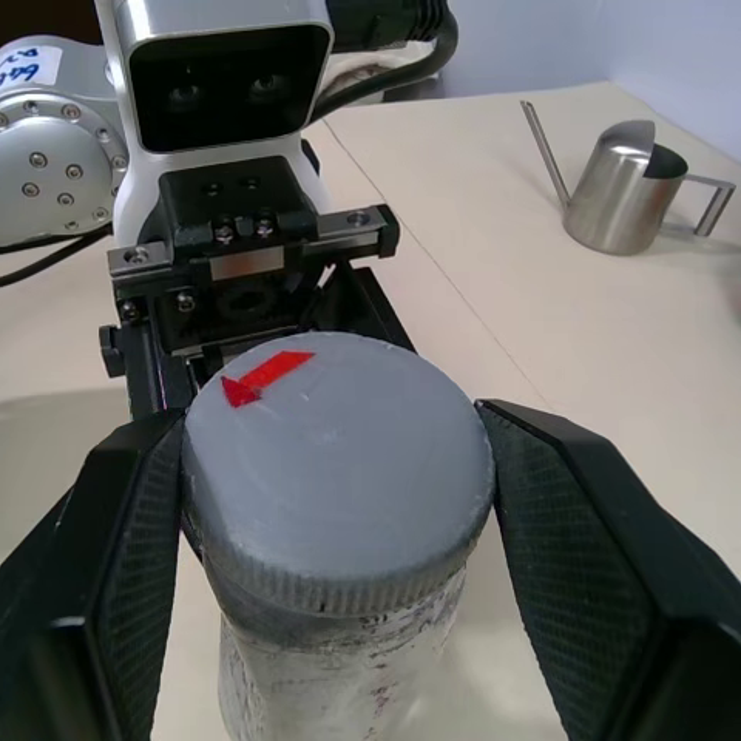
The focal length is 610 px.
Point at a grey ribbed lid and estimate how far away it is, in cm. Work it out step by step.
Location: (338, 490)
Edges: (186, 474), (493, 474)
Size in pixels = 493 − 186 = 307 px
Real size ≈ 4.7 cm
Distance = focal length × real size / size in pixels = 610 × 4.7 / 307 = 9.3 cm
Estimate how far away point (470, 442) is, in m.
0.10
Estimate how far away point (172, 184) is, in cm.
15.0
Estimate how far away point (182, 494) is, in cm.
9.6
